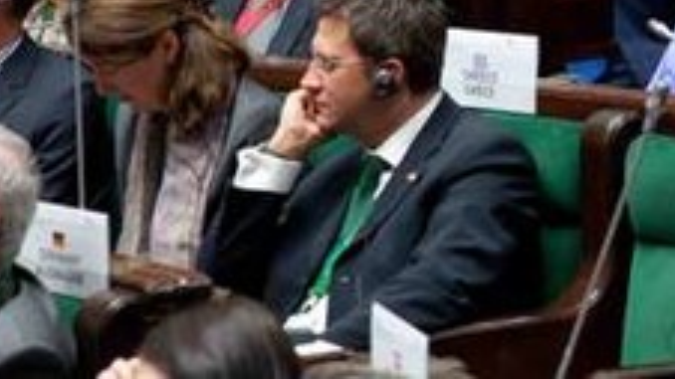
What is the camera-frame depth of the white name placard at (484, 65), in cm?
901.0
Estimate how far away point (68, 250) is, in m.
8.059
